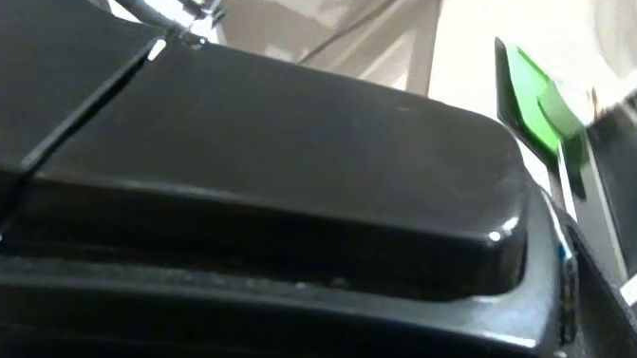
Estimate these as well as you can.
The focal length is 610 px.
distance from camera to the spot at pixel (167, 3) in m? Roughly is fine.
1.2 m
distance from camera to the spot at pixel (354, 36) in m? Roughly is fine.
1.5 m
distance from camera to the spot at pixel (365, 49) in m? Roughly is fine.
1.4 m
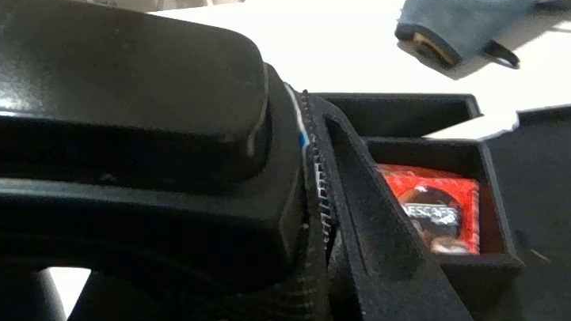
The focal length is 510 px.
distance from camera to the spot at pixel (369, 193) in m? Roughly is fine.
0.1 m
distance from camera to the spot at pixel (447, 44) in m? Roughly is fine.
0.5 m
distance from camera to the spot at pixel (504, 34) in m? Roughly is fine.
0.6 m
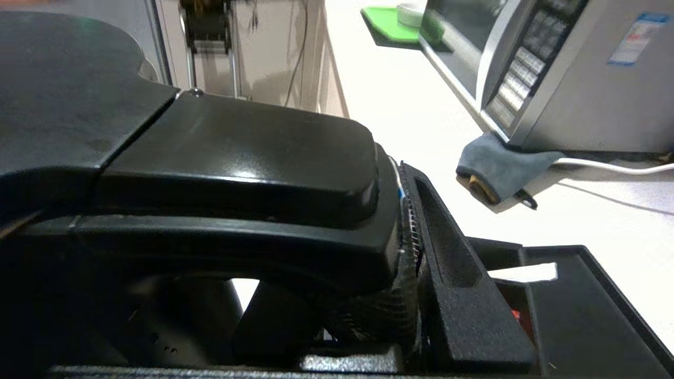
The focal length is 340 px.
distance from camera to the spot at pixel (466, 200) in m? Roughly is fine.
0.5 m
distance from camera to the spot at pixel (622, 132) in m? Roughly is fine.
0.6 m
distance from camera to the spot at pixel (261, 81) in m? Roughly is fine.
1.6 m
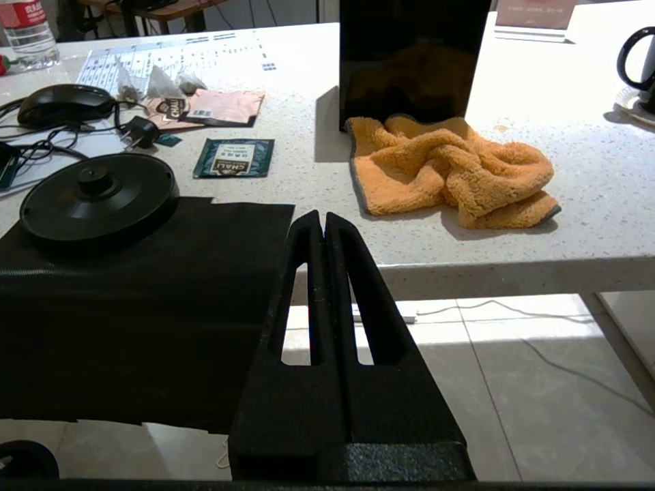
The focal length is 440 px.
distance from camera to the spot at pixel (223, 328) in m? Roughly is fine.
0.3 m
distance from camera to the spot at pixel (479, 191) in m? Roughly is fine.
0.4 m
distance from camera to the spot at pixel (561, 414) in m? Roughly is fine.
1.2 m
